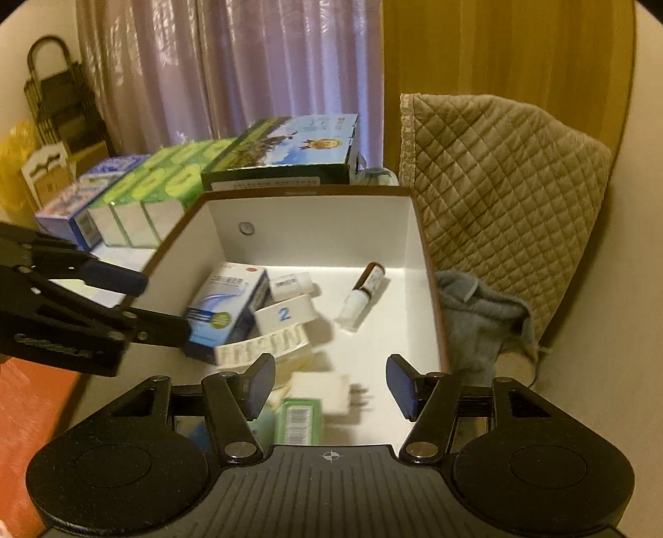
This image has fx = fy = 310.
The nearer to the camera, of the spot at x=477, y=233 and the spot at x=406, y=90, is the spot at x=406, y=90.
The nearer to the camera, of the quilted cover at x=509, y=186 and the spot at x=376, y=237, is the spot at x=376, y=237.
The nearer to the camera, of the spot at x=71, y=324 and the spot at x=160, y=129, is the spot at x=71, y=324.
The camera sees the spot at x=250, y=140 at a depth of 44.9 cm.
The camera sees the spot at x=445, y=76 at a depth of 41.0 cm.
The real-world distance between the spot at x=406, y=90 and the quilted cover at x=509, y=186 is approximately 24.4 cm.
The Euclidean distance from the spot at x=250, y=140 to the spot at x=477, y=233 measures 43.2 cm.
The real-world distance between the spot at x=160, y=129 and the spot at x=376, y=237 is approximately 171.1 cm.
